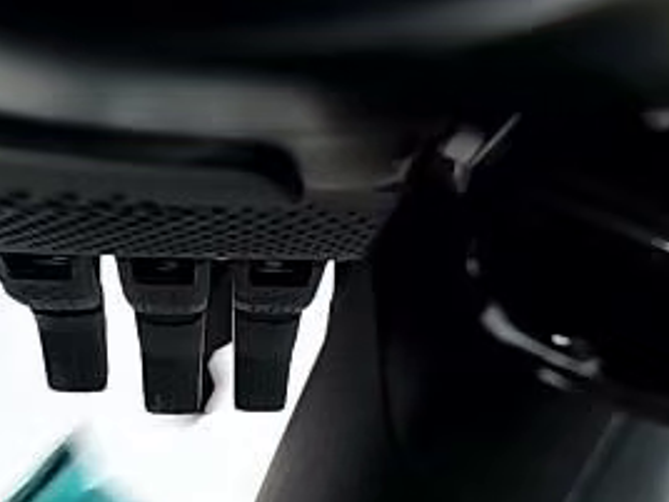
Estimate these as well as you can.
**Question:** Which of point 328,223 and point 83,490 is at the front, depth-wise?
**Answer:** Point 328,223

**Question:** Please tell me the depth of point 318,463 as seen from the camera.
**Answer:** 2.7 in

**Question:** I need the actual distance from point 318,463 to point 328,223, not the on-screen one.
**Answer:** 1.2 in

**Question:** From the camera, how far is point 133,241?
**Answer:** 3.7 in

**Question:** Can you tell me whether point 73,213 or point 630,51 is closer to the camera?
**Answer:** Point 630,51

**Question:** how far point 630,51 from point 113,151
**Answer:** 1.6 in

